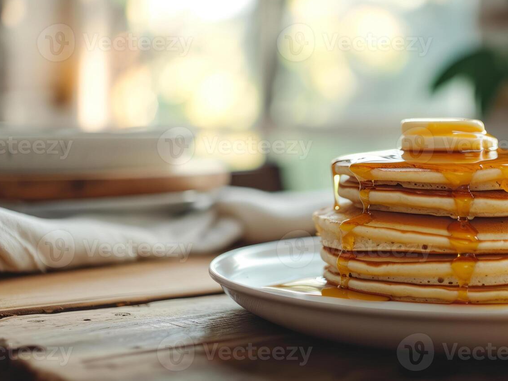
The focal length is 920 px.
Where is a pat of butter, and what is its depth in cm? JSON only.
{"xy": [445, 135], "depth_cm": 40.2}
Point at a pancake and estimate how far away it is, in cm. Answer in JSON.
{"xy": [484, 293], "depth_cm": 36.1}
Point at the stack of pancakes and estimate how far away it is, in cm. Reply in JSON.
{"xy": [455, 224], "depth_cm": 37.0}
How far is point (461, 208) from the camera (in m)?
0.371
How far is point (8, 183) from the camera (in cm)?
52.4
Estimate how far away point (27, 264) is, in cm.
47.4
